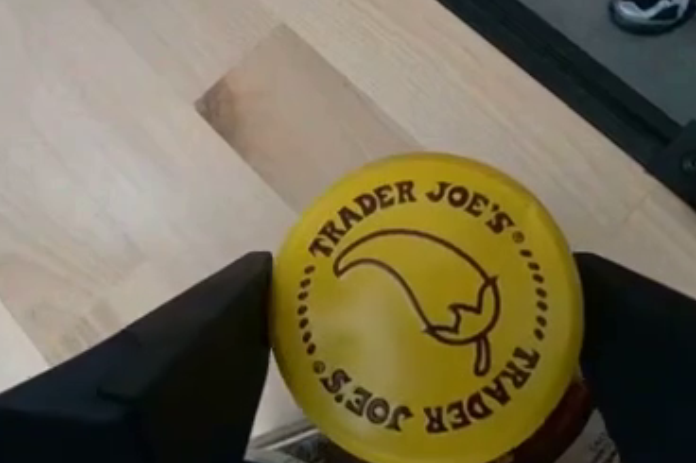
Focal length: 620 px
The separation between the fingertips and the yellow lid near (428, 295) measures 1.9 centimetres.
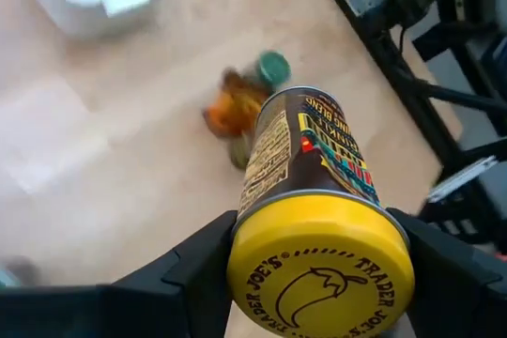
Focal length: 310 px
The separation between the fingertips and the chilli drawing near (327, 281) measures 3.9 centimetres.
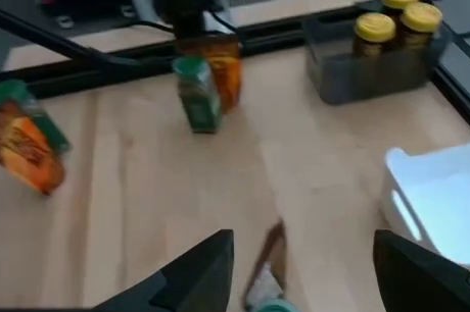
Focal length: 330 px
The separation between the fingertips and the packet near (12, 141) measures 43.3 centimetres.
